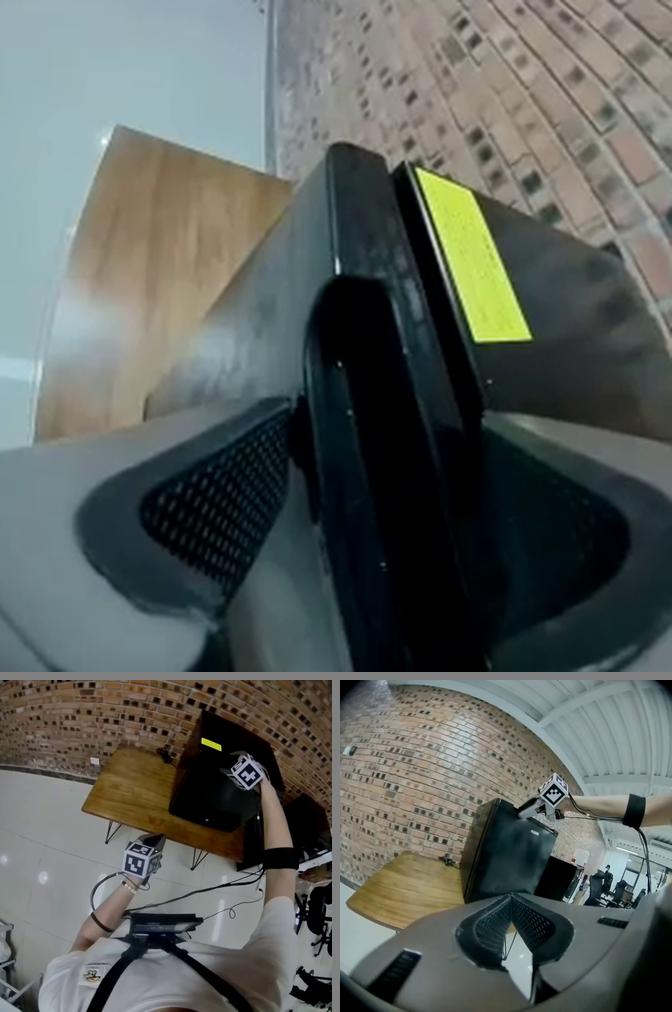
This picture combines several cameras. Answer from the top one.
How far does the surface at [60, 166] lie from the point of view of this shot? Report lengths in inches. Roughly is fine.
About 48 in
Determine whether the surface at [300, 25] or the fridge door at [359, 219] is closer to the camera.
The fridge door at [359, 219]
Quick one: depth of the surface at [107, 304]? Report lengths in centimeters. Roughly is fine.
About 52 cm
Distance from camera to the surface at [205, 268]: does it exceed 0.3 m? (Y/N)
Y
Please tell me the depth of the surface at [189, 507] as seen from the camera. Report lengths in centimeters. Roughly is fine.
About 9 cm
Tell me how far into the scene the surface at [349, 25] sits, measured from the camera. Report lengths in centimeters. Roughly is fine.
About 120 cm
